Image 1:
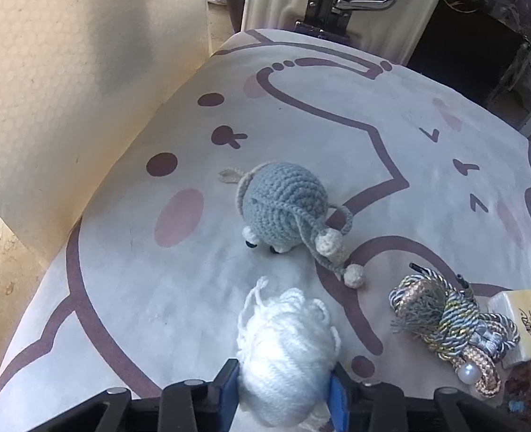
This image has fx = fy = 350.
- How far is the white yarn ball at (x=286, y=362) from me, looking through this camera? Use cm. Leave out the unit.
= 11.4
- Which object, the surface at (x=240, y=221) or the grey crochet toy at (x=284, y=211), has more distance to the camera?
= surface at (x=240, y=221)
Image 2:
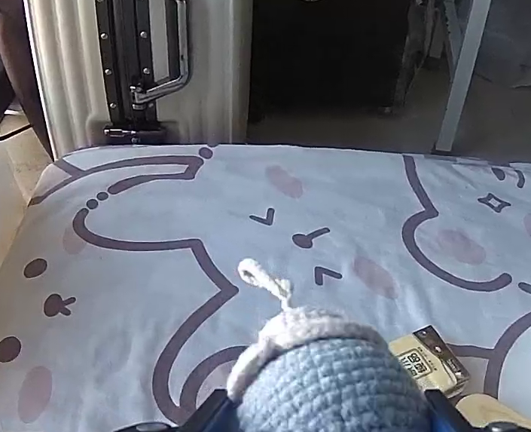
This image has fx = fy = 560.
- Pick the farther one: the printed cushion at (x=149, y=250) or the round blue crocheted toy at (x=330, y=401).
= printed cushion
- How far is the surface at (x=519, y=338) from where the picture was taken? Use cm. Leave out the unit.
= 41.5
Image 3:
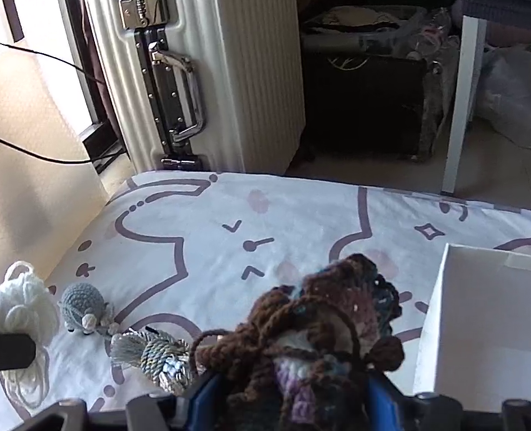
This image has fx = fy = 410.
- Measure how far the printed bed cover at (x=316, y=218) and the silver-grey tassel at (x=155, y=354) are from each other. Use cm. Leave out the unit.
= 25.4
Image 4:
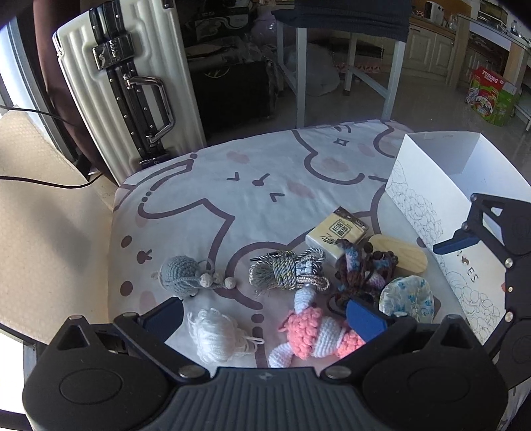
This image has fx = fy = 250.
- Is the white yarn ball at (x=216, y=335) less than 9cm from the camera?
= no
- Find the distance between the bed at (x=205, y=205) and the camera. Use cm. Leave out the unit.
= 38.5
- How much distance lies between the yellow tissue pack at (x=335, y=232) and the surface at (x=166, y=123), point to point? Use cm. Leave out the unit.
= 36.5
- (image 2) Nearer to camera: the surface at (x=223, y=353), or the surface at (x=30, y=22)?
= surface at (x=223, y=353)
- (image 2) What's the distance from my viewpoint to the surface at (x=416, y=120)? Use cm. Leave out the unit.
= 96.5
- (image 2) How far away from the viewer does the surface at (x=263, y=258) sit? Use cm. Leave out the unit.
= 47.5
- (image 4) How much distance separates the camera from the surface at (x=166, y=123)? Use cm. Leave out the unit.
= 40.6
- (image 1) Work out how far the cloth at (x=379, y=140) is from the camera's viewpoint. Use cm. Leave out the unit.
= 30.0
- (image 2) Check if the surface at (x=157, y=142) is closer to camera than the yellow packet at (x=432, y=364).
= no
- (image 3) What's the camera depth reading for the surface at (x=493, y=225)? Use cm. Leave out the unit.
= 45.6
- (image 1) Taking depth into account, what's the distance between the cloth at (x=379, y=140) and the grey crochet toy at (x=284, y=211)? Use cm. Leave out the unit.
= 15.9
